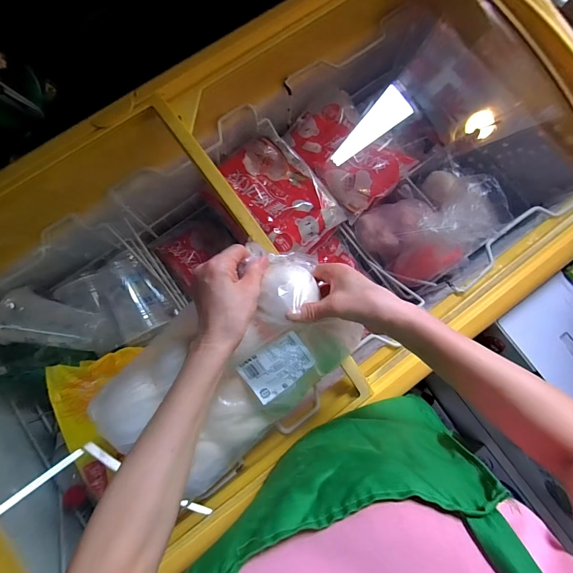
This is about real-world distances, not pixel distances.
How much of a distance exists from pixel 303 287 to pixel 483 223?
1.221 feet

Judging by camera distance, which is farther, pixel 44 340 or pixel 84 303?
pixel 84 303

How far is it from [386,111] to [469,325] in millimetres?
1351

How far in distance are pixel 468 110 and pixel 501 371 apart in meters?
0.988

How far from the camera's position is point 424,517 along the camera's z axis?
197 mm

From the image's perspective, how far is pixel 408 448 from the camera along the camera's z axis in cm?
29.4

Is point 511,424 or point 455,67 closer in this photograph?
point 511,424

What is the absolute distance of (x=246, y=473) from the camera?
0.486 metres

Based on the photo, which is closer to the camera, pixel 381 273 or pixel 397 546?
pixel 397 546

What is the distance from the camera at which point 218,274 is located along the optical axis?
33.3 centimetres

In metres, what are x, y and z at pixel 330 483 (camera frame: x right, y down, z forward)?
(0.032, 0.141, 0.239)

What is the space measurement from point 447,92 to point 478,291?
80.5cm

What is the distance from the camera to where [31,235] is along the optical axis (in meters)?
0.598

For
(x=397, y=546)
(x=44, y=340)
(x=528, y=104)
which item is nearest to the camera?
(x=397, y=546)

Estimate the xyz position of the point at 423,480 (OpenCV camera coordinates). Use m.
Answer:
(0.092, 0.131, 0.225)

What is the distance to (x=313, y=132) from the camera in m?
0.687

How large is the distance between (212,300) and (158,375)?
0.450 ft

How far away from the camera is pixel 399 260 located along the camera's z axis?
63.6cm

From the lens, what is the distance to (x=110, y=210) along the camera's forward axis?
590 millimetres

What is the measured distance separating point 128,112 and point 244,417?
0.461m

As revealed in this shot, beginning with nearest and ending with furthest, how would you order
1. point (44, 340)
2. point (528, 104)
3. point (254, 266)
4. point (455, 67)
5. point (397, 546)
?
point (397, 546), point (254, 266), point (44, 340), point (528, 104), point (455, 67)

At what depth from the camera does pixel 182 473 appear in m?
0.307

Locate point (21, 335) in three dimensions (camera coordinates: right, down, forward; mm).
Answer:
(-430, 80, 541)
